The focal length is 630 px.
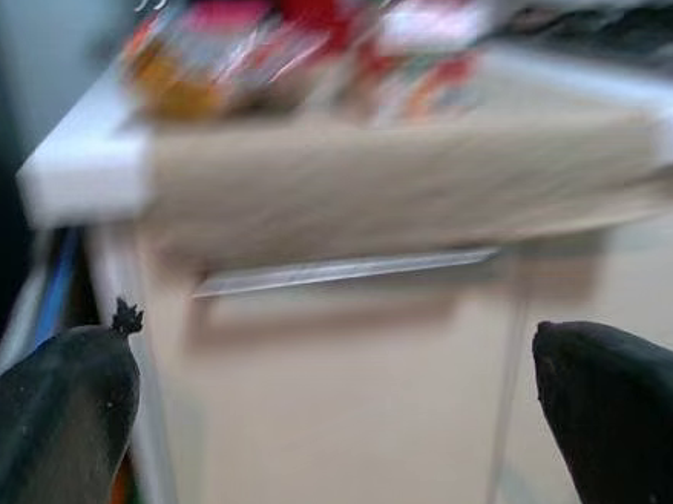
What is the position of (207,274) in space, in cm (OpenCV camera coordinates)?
(-8.8, 1.6, 42.0)

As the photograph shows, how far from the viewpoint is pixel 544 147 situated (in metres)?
0.421

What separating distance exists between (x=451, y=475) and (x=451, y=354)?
0.449 ft

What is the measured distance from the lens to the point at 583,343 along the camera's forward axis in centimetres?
9.2

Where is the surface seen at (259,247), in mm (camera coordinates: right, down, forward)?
(-51, -3, 411)

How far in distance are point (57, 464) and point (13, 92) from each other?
868 millimetres

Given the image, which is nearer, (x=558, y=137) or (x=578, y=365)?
(x=578, y=365)

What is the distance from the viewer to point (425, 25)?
398 millimetres

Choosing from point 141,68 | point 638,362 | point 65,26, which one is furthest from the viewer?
point 65,26

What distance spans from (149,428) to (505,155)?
329 mm

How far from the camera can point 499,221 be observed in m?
0.437

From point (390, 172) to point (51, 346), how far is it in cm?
33.8

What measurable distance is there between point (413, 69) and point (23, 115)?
63.7 centimetres

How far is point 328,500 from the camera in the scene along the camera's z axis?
0.550 metres

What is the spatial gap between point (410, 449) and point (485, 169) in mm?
261

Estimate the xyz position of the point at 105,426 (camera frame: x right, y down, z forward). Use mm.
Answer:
(-32, 24, 83)

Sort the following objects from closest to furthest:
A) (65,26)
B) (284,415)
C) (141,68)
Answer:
1. (141,68)
2. (284,415)
3. (65,26)

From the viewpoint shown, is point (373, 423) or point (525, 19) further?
point (525, 19)

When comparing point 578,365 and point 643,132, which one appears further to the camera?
point 643,132

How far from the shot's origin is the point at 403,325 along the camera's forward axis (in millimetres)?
484

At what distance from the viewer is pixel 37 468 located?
61mm

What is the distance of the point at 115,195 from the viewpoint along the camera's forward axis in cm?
37.8

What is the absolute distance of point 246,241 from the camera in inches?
15.98
